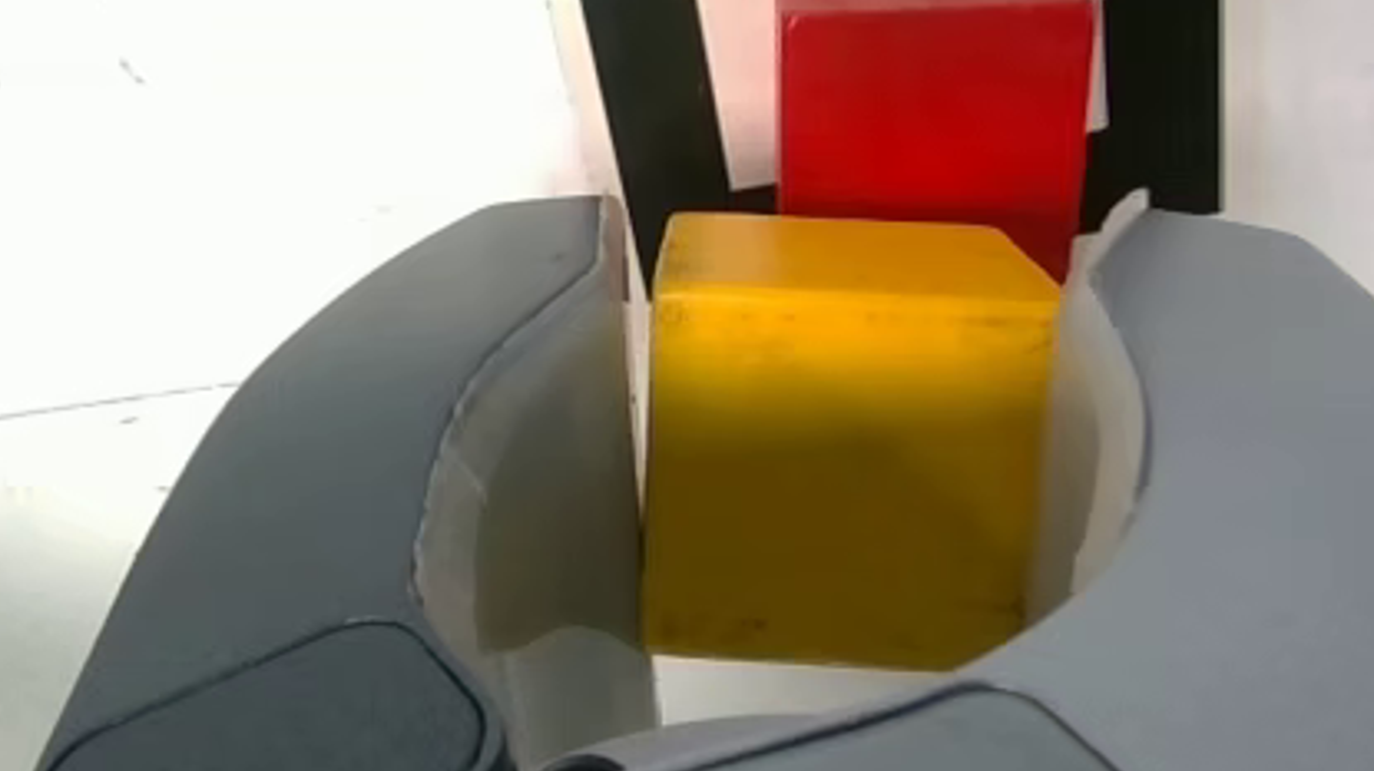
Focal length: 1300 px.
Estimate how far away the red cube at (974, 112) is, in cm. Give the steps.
Real size: about 3.9 cm
Endpoints: (779, 112), (1084, 112)
Size in the image = 1084 - 779 = 305 px
Distance from the camera = focal length * real size / size in the image = 1300 * 3.9 / 305 = 16.6 cm
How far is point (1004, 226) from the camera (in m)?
0.173
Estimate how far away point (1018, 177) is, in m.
0.170
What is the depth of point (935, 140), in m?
0.169
